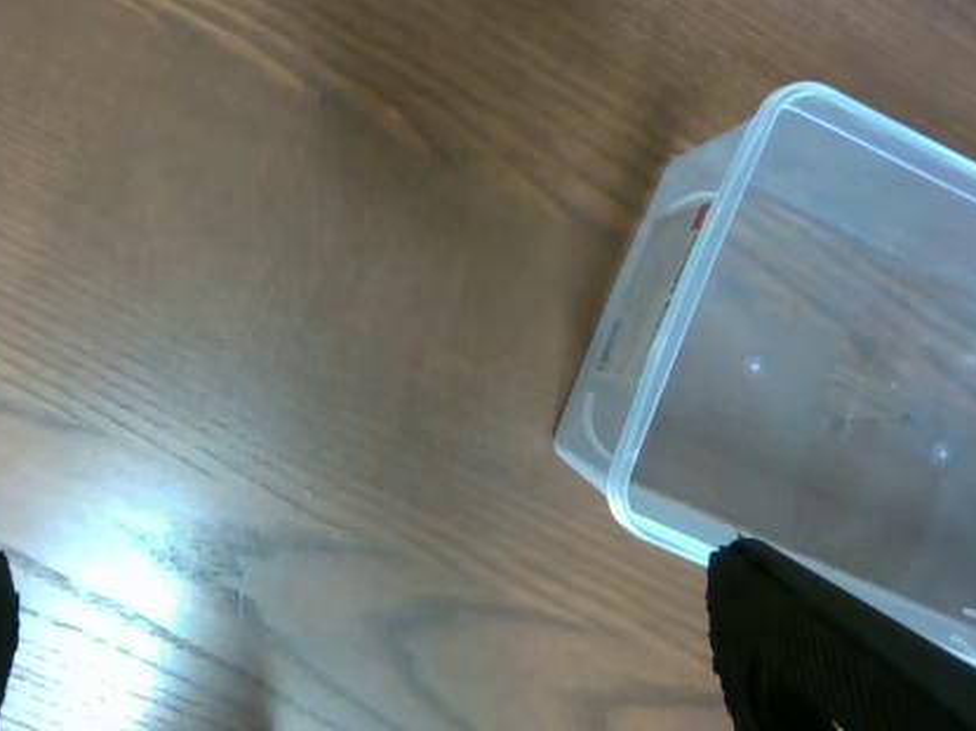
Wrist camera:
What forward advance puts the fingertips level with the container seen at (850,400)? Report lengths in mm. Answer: 264 millimetres
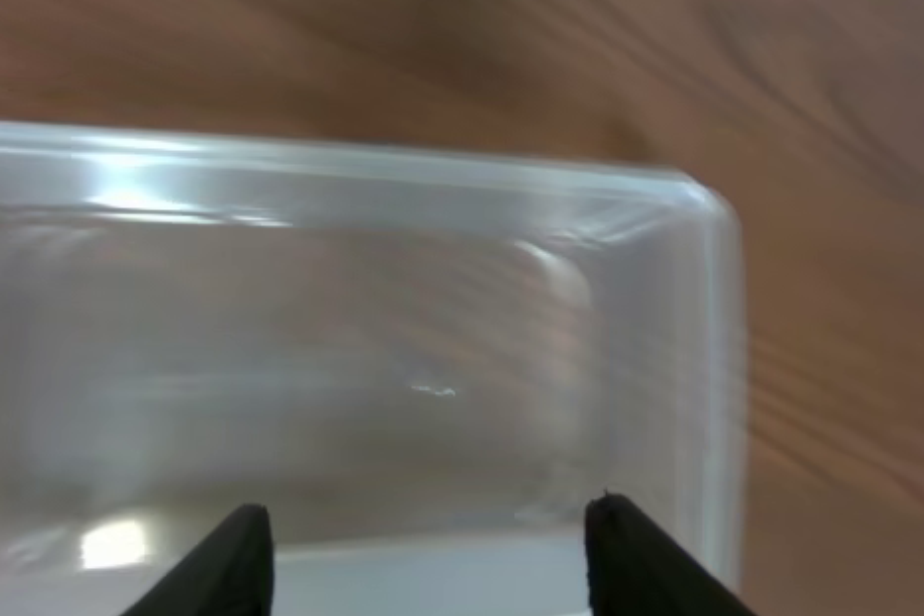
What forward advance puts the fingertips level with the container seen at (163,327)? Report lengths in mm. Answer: 191 millimetres
